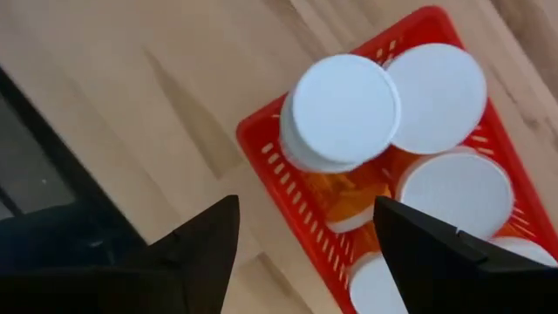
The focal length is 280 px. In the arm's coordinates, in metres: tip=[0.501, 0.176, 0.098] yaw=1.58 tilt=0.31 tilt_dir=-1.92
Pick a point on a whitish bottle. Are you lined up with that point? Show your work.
Whitish bottle: pixel (339, 110)
Where the gripper would land: (337, 151)
Offset right in the picture ~ 0.010 m
Offset up in the picture ~ 0.038 m
Picture right, in the arm's axes = (cos(yaw), sin(yaw)) = (cos(1.58), sin(1.58)) = (-0.009, 1.000)
Picture up, in the arm's axes = (-sin(yaw), cos(yaw)) = (-1.000, -0.009)
Move = offset right * picture right + offset up * picture up = 0.010 * (-0.009, 1.000) + 0.038 * (-1.000, -0.009) = (-0.038, 0.010) m
Target = tip + move = (0.501, 0.176) + (-0.038, 0.010) = (0.463, 0.186) m
Distance to move = sqrt((-0.038)**2 + 0.010**2) = 0.039 m
Lined up (within 0.02 m)? 0.039 >= 0.02, so no
